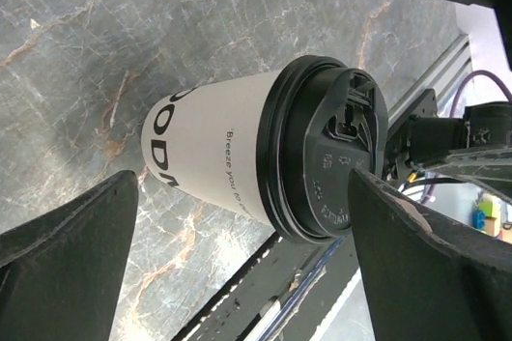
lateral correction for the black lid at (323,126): right
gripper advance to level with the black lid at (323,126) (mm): 33
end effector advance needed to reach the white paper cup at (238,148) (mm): 28
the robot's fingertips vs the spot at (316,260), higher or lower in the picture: higher
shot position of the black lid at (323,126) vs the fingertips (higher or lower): higher
